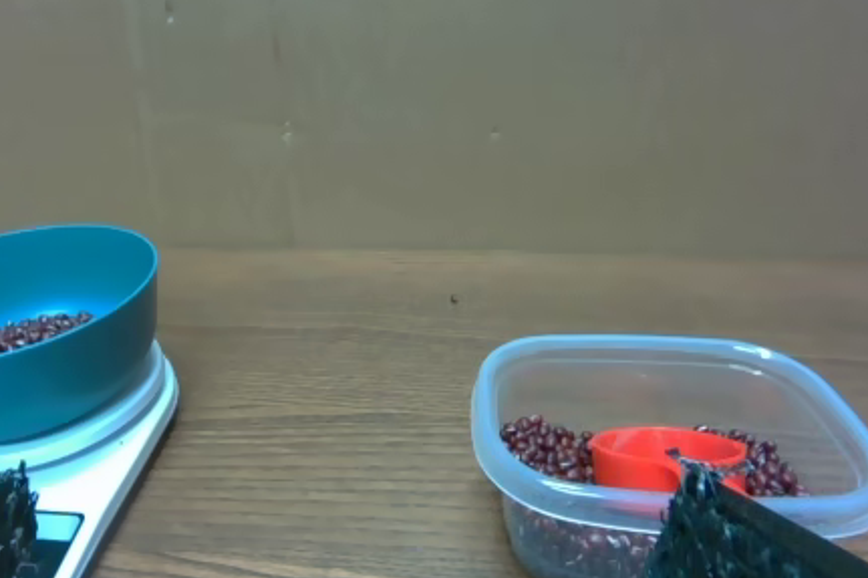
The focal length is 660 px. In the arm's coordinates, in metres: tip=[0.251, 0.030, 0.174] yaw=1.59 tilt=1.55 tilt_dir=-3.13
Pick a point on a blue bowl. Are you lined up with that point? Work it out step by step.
Blue bowl: pixel (43, 270)
Going straight down, the gripper lands: below the image
Gap right in the image ~ -0.214 m
Gap up in the image ~ 0.321 m
Image right, in the arm's axes = (cos(yaw), sin(yaw)) = (cos(1.59), sin(1.59)) = (-0.019, 1.000)
Image up, in the arm's axes = (-sin(yaw), cos(yaw)) = (-1.000, -0.019)
Move = gap right * image right + gap up * image up = -0.214 * (-0.019, 1.000) + 0.321 * (-1.000, -0.019) = (-0.317, -0.220) m
Target = tip + move = (0.251, 0.030) + (-0.317, -0.220) = (-0.066, -0.190) m
Length of the move = sqrt((-0.317)**2 + (-0.220)**2) = 0.386 m
Lined up (within 0.02 m)? 0.386 >= 0.02, so no
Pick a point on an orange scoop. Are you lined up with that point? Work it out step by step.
Orange scoop: pixel (633, 464)
Going straight down, the gripper lands: below the image
Gap right in the image ~ 0.113 m
Gap up in the image ~ 0.141 m
Image right, in the arm's axes = (cos(yaw), sin(yaw)) = (cos(1.59), sin(1.59)) = (-0.019, 1.000)
Image up, in the arm's axes = (-sin(yaw), cos(yaw)) = (-1.000, -0.019)
Move = gap right * image right + gap up * image up = 0.113 * (-0.019, 1.000) + 0.141 * (-1.000, -0.019) = (-0.143, 0.110) m
Target = tip + move = (0.251, 0.030) + (-0.143, 0.110) = (0.108, 0.140) m
Length of the move = sqrt((-0.143)**2 + 0.110**2) = 0.180 m
Lined up (within 0.02 m)? 0.180 >= 0.02, so no
